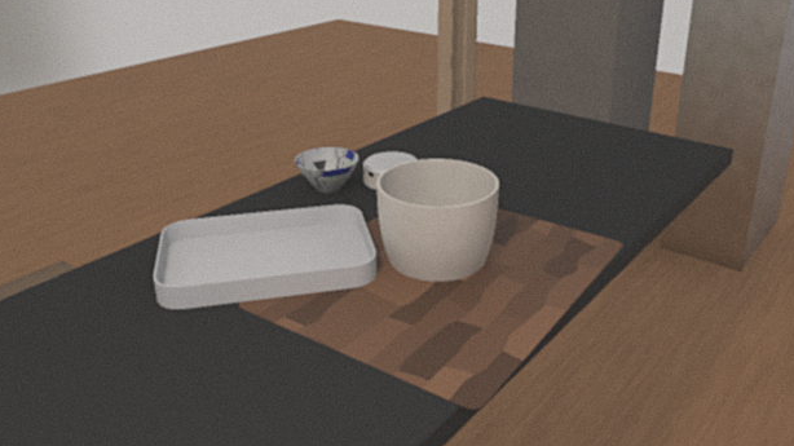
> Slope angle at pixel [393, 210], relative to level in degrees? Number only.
89
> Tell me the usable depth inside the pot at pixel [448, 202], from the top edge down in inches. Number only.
4
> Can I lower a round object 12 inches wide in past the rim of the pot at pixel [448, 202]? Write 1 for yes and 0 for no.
0
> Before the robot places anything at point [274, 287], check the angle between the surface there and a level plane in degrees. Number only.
90
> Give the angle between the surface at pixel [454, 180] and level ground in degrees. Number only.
88
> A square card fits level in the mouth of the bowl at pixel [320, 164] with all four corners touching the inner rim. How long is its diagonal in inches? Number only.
3
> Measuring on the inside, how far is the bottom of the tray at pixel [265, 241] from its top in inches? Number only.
1
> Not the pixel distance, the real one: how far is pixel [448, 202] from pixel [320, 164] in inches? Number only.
10
